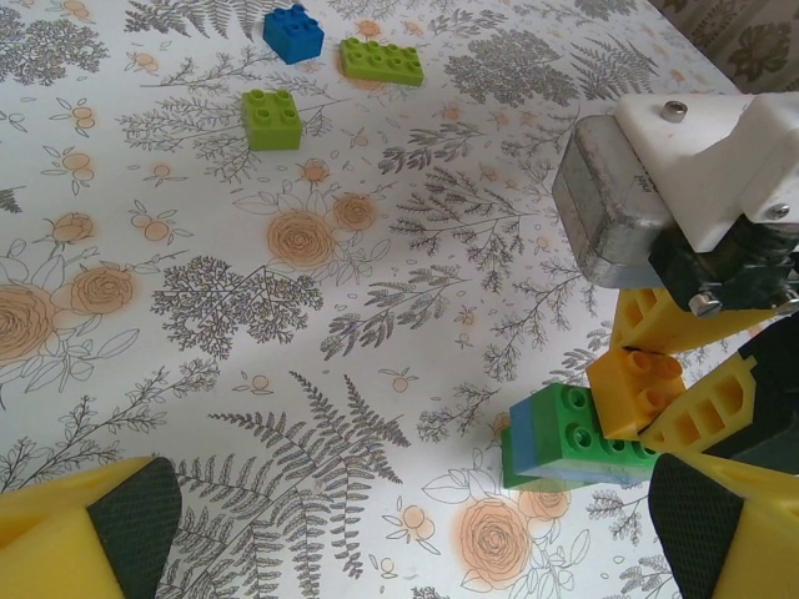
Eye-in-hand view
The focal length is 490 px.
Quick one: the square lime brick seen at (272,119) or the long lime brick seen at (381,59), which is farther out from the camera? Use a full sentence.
For the long lime brick seen at (381,59) versus the square lime brick seen at (272,119), the deeper object is the long lime brick.

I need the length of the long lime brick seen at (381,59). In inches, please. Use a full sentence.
The overall length of the long lime brick seen at (381,59) works out to 2.5 in.

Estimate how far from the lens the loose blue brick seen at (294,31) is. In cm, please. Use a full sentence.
From where the picture was taken, the loose blue brick seen at (294,31) is about 34.1 cm away.

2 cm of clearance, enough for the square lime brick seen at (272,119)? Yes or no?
no

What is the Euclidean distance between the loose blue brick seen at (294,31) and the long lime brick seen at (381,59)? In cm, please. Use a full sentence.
Taking depth into account, the loose blue brick seen at (294,31) and the long lime brick seen at (381,59) are 6.8 cm apart.

